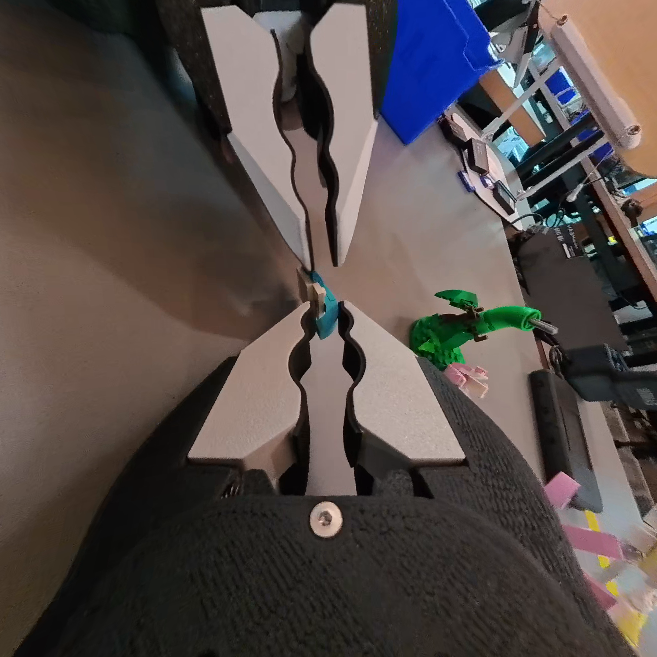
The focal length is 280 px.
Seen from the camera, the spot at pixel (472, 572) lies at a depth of 4.4 cm.
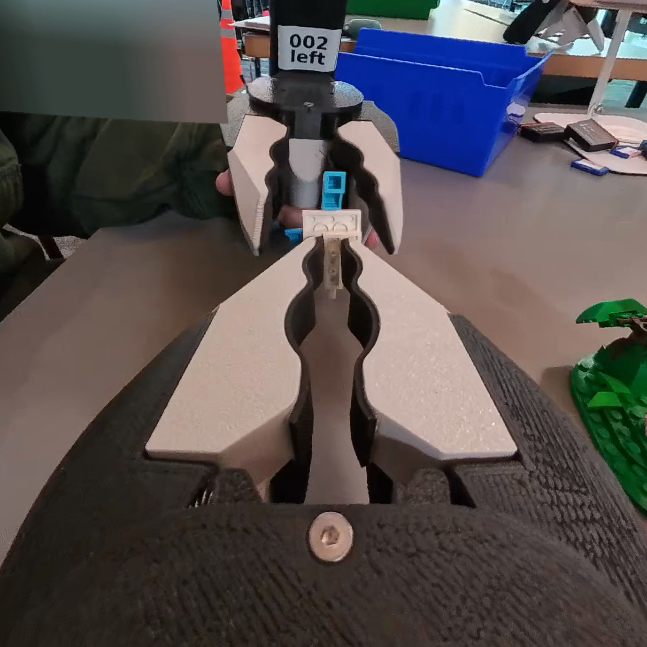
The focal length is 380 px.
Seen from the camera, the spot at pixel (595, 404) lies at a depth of 19.2 cm.
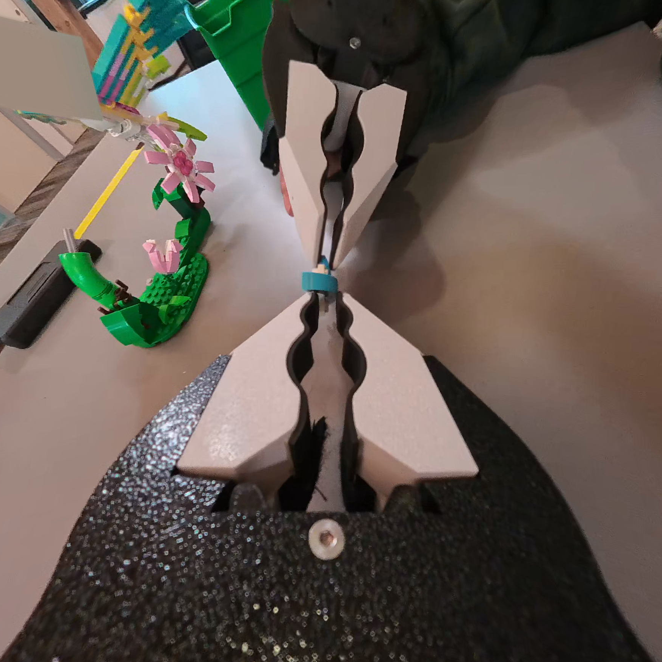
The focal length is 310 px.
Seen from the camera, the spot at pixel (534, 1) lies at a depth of 21.9 cm.
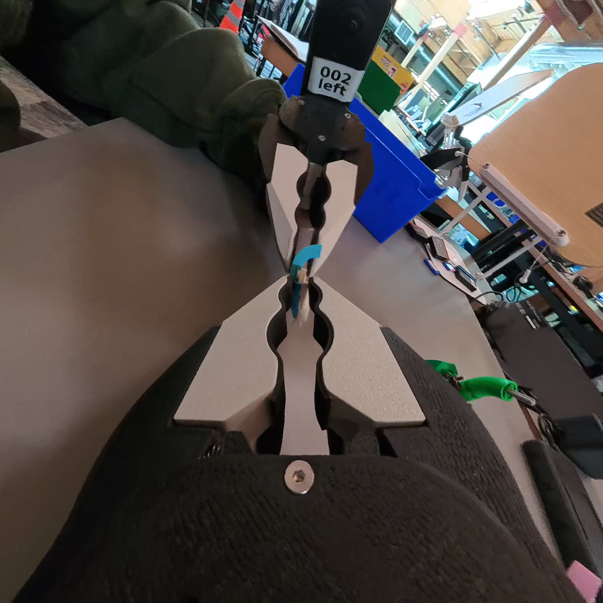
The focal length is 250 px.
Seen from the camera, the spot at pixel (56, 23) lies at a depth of 21.0 cm.
